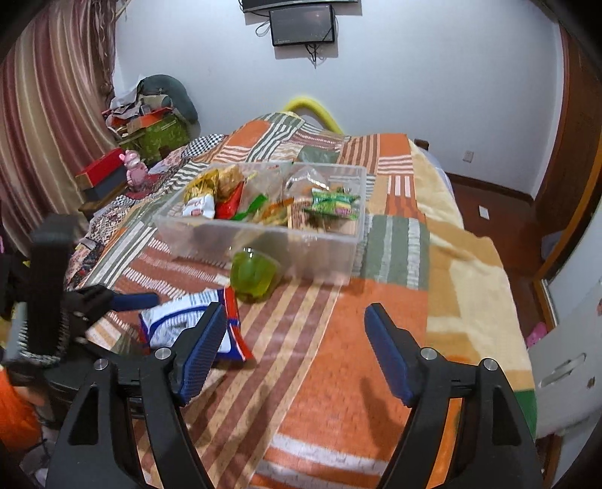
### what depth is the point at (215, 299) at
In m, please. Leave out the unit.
0.218

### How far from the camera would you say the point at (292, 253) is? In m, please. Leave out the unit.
0.237

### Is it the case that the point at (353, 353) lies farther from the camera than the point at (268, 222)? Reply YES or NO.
NO

